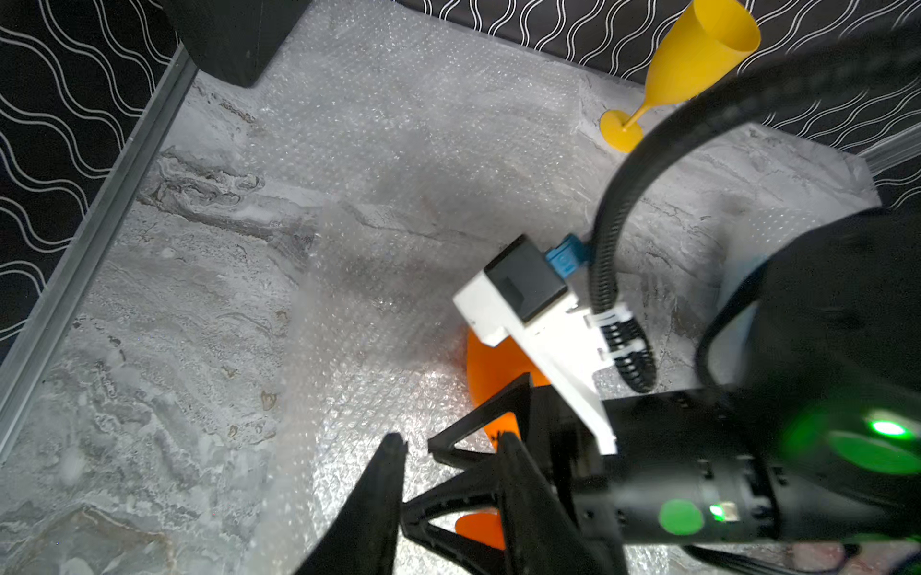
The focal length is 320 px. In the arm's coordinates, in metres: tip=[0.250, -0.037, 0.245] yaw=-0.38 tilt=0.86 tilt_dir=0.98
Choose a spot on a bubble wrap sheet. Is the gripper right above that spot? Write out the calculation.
Bubble wrap sheet: at (427, 124)
Spot straight below the gripper: (398, 423)
Error right in the image ≈ 0.017 m
Error up in the image ≈ 0.338 m
Image right, in the arm's axes = (cos(yaw), sin(yaw)) = (cos(-0.38), sin(-0.38)) = (0.929, -0.371)
Image up, in the arm's axes = (-sin(yaw), cos(yaw)) = (0.371, 0.929)
Move = error right × image right + error up × image up = 0.017 × (0.929, -0.371) + 0.338 × (0.371, 0.929) = (0.141, 0.308) m
Target = tip + move = (0.250, -0.037) + (0.141, 0.308) = (0.391, 0.271) m
Distance to move = √(0.141² + 0.308²) = 0.339 m
Lined up (within 0.02 m)? 0.339 ≥ 0.02, so no
